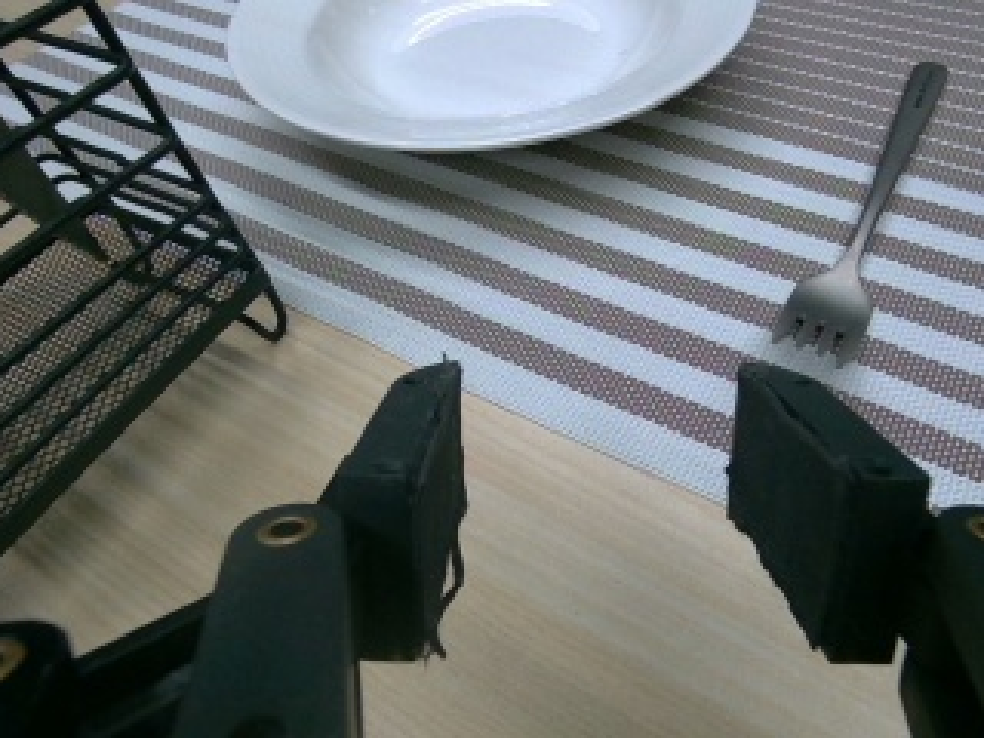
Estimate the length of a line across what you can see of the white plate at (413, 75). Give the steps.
Physical size: about 16.6 cm
Edge pixels: (235, 75), (702, 75)
Size in the image = 702 - 235 = 467 px
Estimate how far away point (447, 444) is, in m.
0.09
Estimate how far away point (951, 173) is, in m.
0.24
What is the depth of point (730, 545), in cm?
16.3
